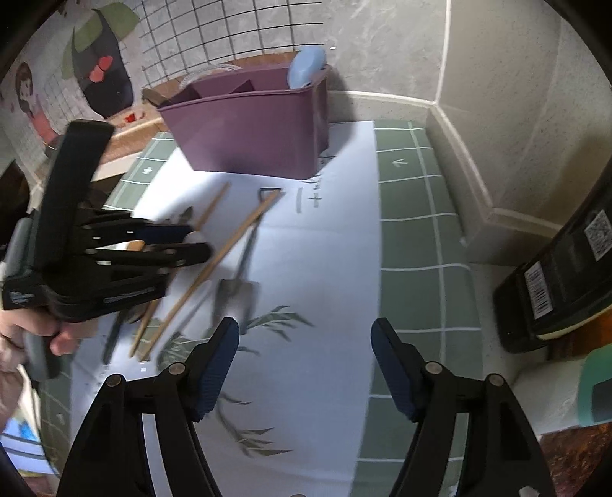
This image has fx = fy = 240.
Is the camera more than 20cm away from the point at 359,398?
nope

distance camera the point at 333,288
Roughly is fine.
Somewhere near 18cm.

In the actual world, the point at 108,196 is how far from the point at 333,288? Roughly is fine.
The distance is about 39cm.

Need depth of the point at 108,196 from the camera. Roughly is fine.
I'd estimate 28cm.

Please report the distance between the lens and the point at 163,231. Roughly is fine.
Roughly 18cm.

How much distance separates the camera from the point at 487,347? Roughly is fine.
About 14cm.

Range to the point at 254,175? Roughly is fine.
25cm or so.

